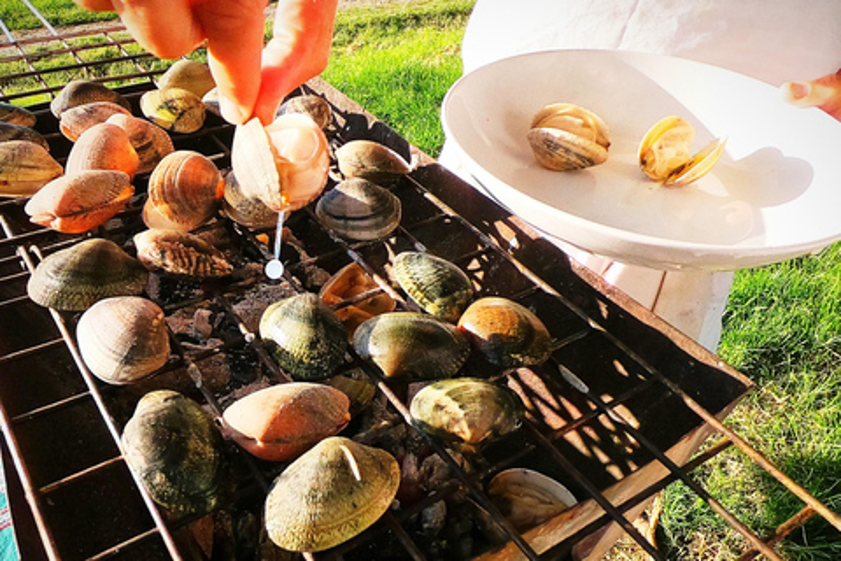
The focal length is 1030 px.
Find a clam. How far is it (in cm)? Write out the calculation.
Position in the image: (330, 495)
Endpoints: (268, 532), (393, 458)
Size in pixels = sqrt((393 - 268)^2 + (532 - 458)^2) = 145 px
Physical size ≈ 4.7 cm
Distance from the camera = focal length * physical size / size in pixels = 1030 * 4.7 / 145 = 33.4 cm
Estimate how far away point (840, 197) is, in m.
0.375
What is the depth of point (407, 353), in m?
0.380
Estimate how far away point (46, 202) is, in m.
0.441
